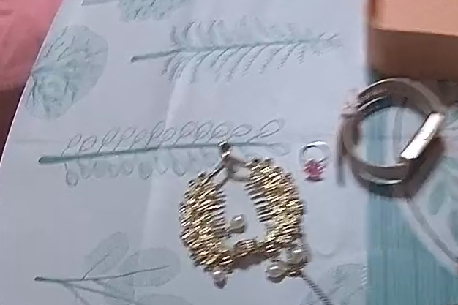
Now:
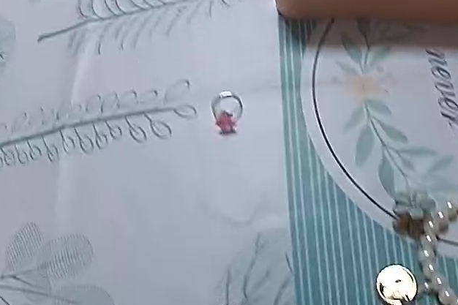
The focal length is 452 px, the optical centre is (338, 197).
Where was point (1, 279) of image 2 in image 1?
[82, 281]
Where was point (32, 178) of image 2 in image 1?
[122, 191]
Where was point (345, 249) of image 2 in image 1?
[414, 287]
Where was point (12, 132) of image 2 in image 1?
[102, 145]
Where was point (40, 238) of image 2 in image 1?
[127, 247]
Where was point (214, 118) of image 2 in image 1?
[303, 163]
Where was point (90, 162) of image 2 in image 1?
[182, 184]
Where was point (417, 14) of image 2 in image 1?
out of view
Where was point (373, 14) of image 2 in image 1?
[452, 76]
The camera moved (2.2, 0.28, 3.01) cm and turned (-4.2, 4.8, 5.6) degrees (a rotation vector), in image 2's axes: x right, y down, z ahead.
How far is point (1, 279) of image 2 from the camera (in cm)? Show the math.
Same point in image 1: (82, 281)
Lens distortion: too large to triangulate
Depth by eye ≈ 21.2 cm
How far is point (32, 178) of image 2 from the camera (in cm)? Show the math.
Same point in image 1: (122, 191)
Lens distortion: too large to triangulate
Depth by eye ≈ 23.1 cm
